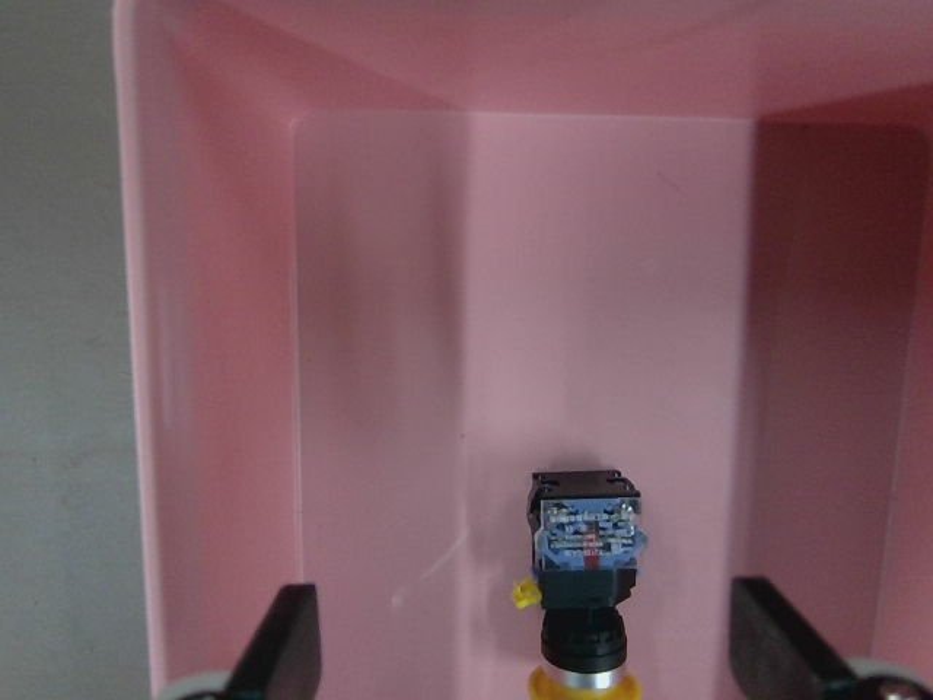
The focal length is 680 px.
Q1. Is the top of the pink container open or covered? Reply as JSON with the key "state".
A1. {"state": "open"}

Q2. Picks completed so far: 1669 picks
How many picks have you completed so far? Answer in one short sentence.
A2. I have completed 1669 picks so far.

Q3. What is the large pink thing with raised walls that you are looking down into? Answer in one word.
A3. Bin

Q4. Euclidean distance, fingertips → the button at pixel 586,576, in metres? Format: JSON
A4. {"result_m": 0.059}

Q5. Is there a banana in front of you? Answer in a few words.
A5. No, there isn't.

